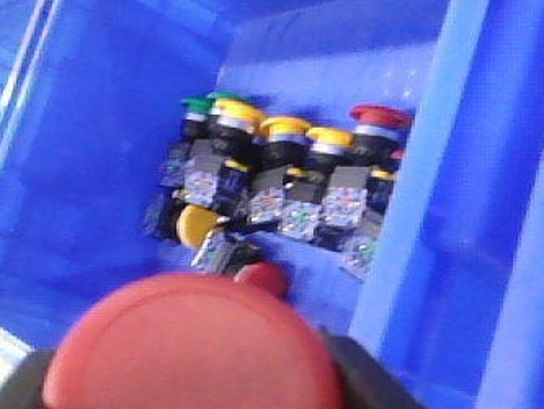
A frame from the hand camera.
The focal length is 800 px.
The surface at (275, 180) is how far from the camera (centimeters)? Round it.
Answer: 53cm
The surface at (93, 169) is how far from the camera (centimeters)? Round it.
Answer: 64cm
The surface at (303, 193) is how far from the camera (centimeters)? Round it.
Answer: 51cm
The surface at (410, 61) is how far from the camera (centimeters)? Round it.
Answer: 48cm
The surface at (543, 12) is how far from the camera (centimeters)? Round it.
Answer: 27cm
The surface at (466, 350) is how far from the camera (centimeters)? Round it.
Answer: 26cm
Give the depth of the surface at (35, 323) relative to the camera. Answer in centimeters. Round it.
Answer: 59cm
